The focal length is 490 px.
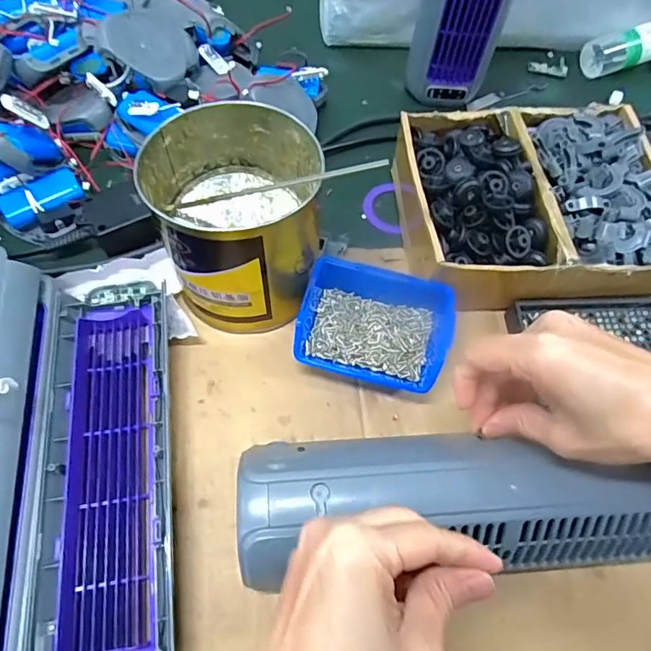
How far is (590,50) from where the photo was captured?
0.56m

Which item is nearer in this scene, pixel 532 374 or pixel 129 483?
pixel 532 374

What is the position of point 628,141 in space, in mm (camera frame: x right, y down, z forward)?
(249, -151, 406)

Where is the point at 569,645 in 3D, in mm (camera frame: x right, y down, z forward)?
(156, 204, 315)

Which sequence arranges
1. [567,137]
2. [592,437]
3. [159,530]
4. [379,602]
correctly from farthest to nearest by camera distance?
[567,137]
[159,530]
[592,437]
[379,602]

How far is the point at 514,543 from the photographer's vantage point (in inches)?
11.21

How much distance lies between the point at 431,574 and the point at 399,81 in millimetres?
509

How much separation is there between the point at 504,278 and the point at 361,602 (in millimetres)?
312

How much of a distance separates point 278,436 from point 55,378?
0.17 m

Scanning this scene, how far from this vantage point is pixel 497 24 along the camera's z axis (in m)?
0.47

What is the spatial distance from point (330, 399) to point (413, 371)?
6.7 centimetres

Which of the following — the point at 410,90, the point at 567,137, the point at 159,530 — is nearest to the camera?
the point at 159,530

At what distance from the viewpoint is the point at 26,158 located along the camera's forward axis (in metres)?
0.41

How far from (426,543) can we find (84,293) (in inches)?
13.17

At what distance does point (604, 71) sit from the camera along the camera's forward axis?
0.56m

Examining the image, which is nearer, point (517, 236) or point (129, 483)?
point (129, 483)

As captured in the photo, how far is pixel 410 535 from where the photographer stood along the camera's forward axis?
0.21 metres

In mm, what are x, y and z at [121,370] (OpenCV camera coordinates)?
(-155, 34, 374)

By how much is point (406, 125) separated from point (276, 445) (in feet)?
0.95

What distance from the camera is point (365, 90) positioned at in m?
0.55

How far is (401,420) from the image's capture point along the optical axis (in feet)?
1.23

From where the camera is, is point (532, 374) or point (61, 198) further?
point (61, 198)

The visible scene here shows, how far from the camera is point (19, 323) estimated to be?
1.168ft
